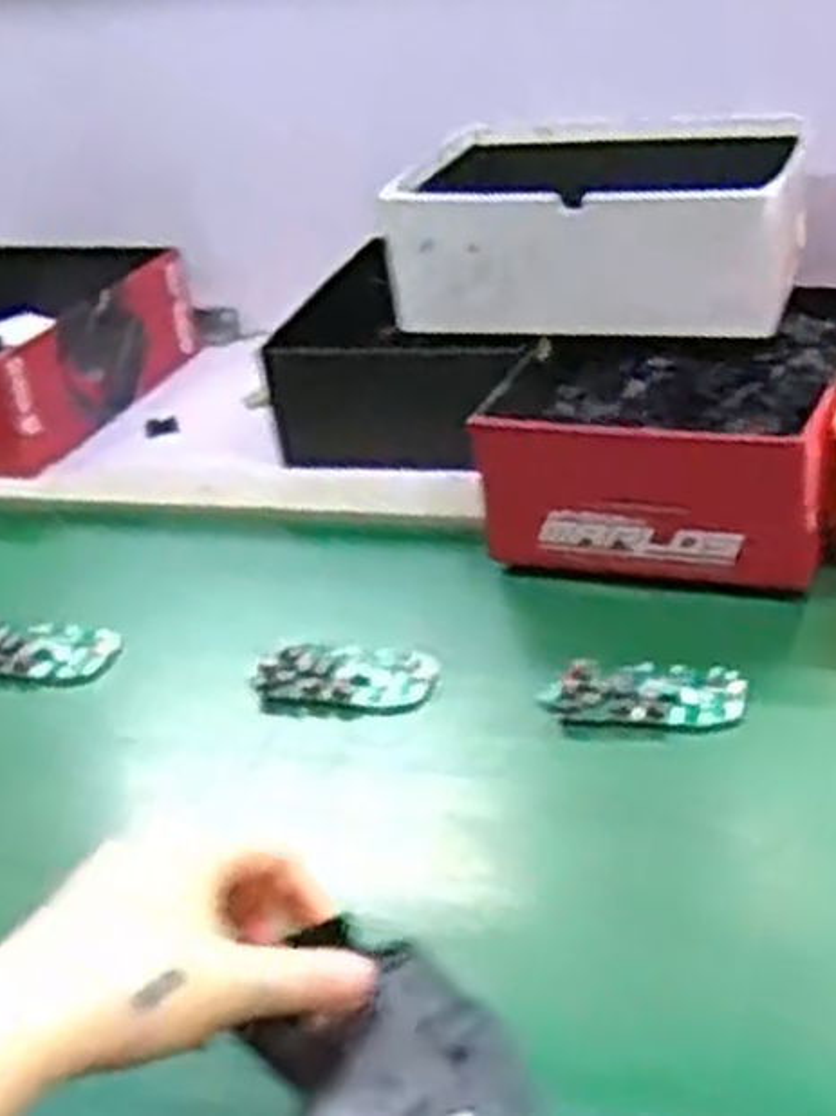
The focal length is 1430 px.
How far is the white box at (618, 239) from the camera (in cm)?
92.9
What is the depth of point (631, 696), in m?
0.706
